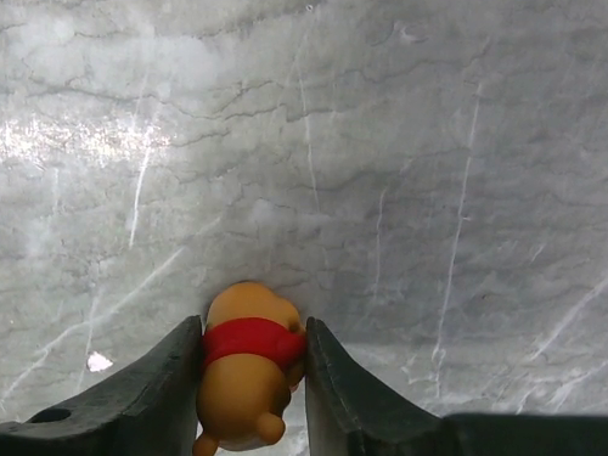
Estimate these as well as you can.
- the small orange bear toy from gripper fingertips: 23 millimeters
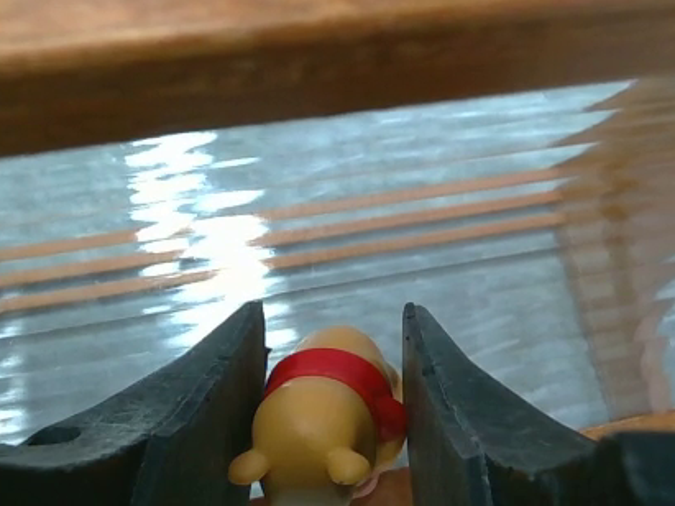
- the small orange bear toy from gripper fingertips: 40 millimeters
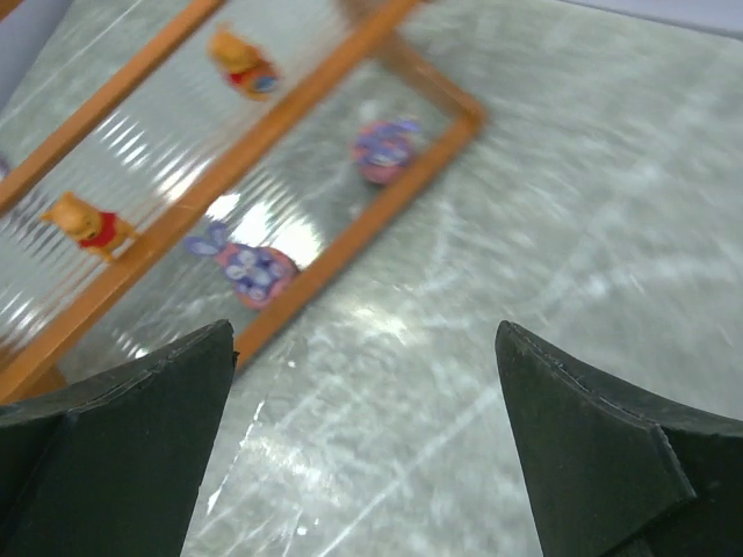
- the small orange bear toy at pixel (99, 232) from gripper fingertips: 225 millimeters
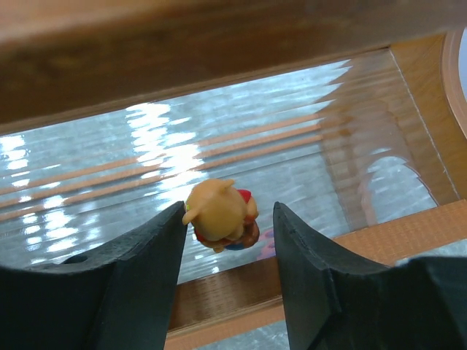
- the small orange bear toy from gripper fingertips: 37 millimeters
